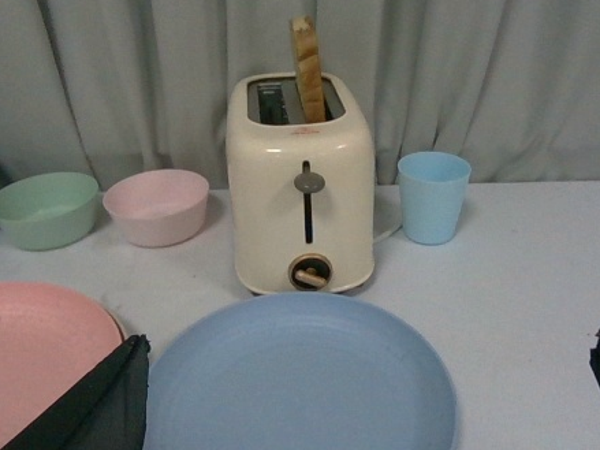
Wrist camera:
[request] What distance is the blue plate located at (302,408) from the camera at?
[reply] 403 millimeters
[request] Before I do anything, I need to know how wide the pink bowl located at (170,196) is.
[reply] 110 millimeters
[request] What's the depth to the pink bowl located at (170,196)?
[reply] 666 millimeters
